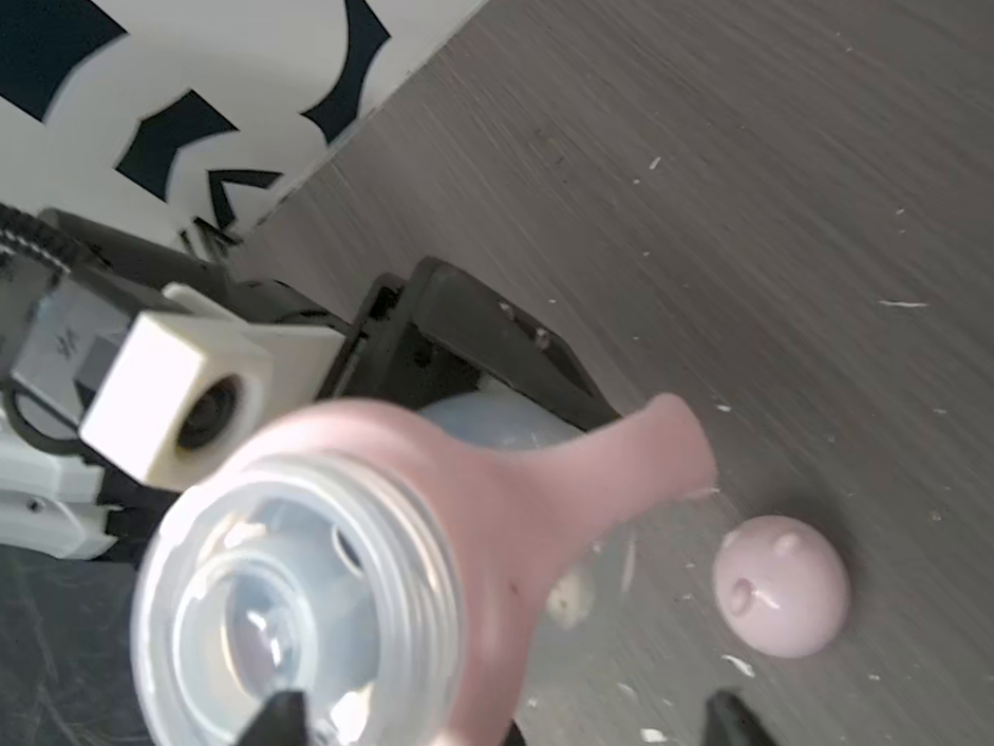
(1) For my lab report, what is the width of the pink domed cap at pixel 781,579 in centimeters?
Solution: 6.1 centimeters
